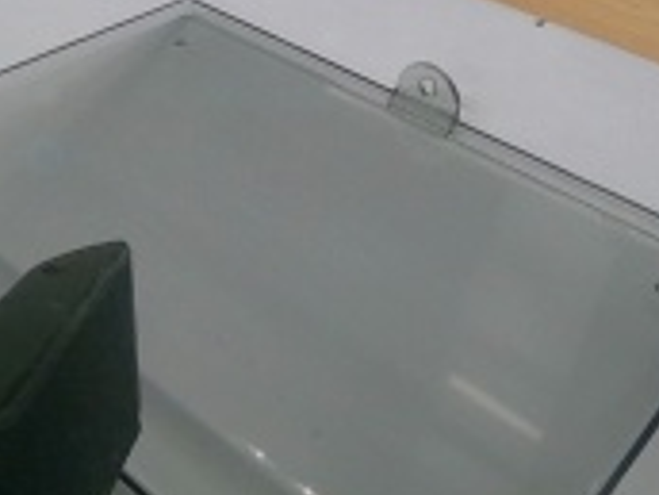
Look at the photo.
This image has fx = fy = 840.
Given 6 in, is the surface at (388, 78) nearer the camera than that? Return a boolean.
false

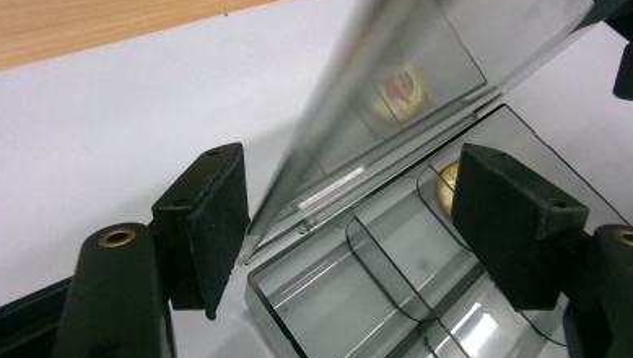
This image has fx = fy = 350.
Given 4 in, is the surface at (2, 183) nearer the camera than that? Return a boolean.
false

